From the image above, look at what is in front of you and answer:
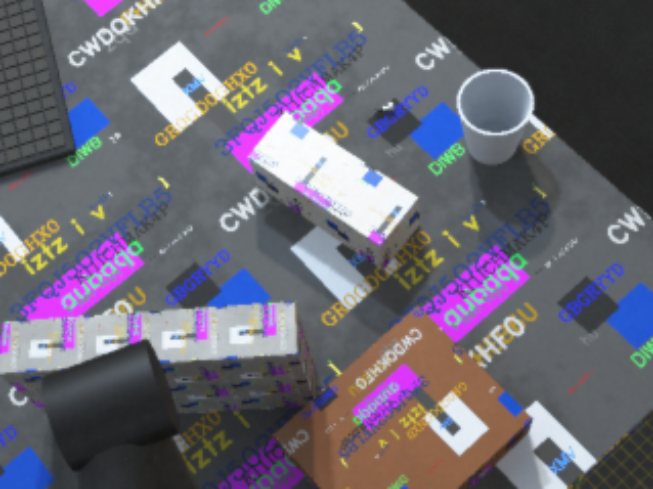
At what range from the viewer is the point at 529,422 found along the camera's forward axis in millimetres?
1240

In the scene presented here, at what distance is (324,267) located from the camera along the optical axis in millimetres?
1387

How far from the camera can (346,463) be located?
123.7cm

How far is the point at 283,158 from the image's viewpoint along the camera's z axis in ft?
4.453

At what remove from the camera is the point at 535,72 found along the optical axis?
7.016 feet

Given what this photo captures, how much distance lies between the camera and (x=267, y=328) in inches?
45.81

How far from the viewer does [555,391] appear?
1.312m

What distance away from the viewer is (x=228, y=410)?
1331 mm

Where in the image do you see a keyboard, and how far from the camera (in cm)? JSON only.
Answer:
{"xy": [5, 72], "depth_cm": 150.7}

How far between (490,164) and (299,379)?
0.367 meters

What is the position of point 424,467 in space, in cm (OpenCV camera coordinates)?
(9.7, 22.3, 122.9)

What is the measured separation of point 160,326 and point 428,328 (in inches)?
11.40

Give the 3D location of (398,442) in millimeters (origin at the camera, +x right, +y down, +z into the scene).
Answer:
(72, 200, 1241)

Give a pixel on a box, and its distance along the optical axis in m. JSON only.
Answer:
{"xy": [334, 191], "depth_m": 1.337}
